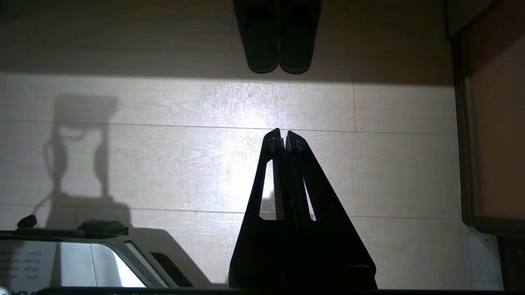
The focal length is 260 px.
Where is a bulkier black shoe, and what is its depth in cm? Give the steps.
Location: (256, 11)
Edges: (241, 36), (277, 35)
Size in pixels = sqrt((277 - 241)^2 + (36 - 35)^2) = 36 px
True size: about 9.0 cm
Distance = focal length * true size / size in pixels = 260 * 9.0 / 36 = 65.0 cm
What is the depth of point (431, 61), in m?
0.658
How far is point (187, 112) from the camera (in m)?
0.636
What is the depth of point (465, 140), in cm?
60.6
